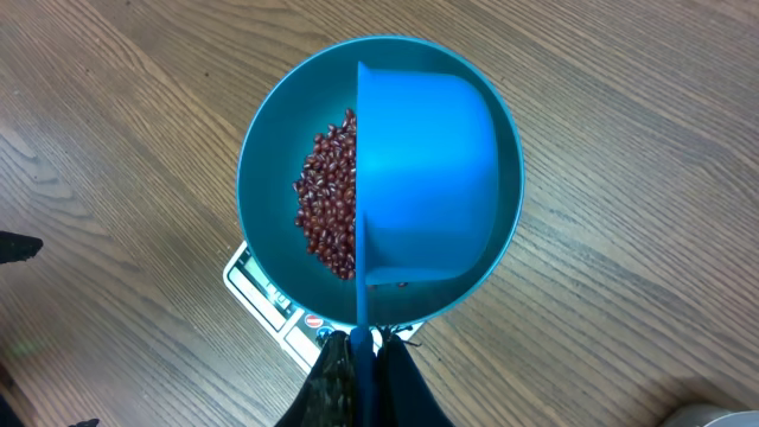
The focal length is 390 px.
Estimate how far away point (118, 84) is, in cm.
39.6
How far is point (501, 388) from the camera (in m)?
0.287
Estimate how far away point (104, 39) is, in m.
0.405
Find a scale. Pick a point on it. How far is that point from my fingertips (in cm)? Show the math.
Where the fingertips would meet: at (375, 353), depth ~ 9.5 cm
Scale: at (293, 325), depth ~ 31.3 cm
Ahead = object depth - fingertip depth = 31.3 - 9.5 = 21.8 cm
Right of the fingertips ~ -6.7 cm
Down from the fingertips ~ 5.8 cm
Straight-line distance = sqrt(ahead**2 + right**2 + down**2) = sqrt(21.8**2 + (-6.7)**2 + 5.8**2) = 23.5 cm
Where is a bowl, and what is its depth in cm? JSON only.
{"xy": [312, 95], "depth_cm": 25.6}
